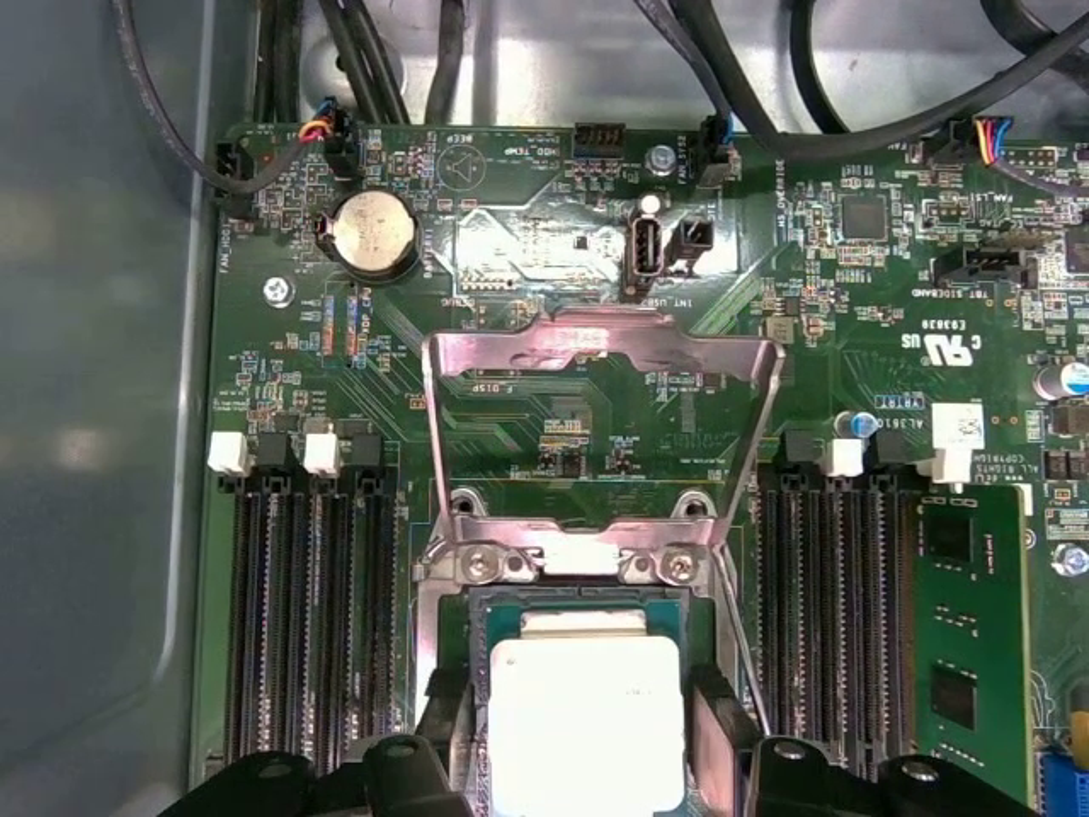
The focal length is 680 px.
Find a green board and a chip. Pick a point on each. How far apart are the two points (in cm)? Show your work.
Green board: pixel (523, 220), depth ≈ 16.9 cm
Chip: pixel (863, 222), depth ≈ 17.0 cm
Difference across the image ≈ 8.6 cm
Depth difference = 17.0 - 16.9 = 0.1 cm
Distance = √(difference across the image² + depth difference²) = √(8.6² + 0.1²) = 8.6 cm
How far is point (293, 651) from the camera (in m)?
0.157
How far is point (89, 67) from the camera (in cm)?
12.2
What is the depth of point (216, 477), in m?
0.159
